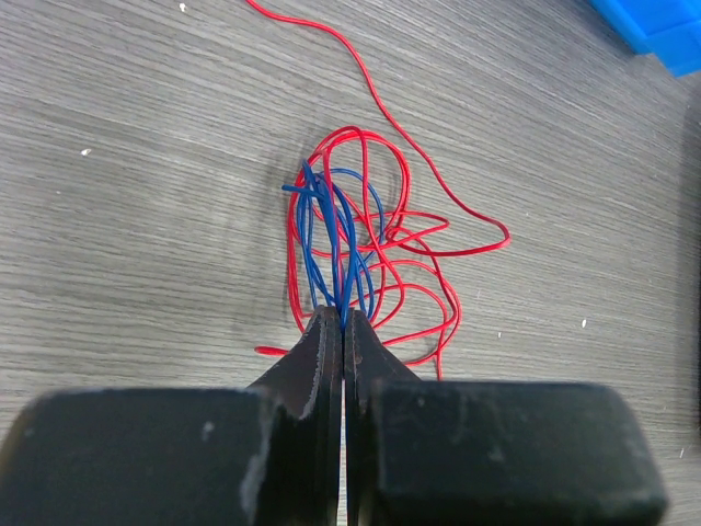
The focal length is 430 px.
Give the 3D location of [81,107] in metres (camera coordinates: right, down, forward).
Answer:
(-0.105, -0.061, 0.165)

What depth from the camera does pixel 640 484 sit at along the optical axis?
3.0cm

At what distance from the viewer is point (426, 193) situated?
237 mm

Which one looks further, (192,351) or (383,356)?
(192,351)

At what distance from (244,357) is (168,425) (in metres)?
0.173

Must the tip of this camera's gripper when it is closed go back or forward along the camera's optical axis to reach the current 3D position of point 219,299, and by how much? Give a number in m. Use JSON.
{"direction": "forward", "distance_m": 0.043}

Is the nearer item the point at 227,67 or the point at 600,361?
the point at 227,67

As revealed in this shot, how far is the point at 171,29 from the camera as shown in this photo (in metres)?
0.177

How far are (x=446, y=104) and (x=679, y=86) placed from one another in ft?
0.763

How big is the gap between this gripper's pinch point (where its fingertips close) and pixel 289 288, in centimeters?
6.2

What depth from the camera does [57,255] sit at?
0.164 m

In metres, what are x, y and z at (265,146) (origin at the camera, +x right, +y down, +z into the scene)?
(-0.039, -0.055, 0.197)

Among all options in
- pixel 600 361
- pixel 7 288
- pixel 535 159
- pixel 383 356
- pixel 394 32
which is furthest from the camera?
pixel 600 361

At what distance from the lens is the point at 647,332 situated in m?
0.337

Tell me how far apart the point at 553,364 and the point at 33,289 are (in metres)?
0.295

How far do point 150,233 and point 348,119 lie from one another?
10.8 cm

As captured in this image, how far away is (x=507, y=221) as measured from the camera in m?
0.265

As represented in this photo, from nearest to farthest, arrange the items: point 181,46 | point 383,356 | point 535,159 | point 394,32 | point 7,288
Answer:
point 383,356 → point 7,288 → point 181,46 → point 394,32 → point 535,159

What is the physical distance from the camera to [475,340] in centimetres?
25.9

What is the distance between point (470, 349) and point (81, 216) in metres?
0.211

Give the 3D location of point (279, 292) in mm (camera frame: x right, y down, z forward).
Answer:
(-34, 13, 204)

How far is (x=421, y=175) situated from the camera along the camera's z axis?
0.770 feet

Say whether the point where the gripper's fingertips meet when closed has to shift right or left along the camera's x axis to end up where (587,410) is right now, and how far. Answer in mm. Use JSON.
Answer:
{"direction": "right", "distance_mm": 22}

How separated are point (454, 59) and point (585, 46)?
11.4 cm

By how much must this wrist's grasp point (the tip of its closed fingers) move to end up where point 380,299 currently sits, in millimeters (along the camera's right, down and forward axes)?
(18, -1, 70)

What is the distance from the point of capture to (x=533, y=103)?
10.57 inches

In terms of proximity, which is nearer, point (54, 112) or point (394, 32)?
point (54, 112)
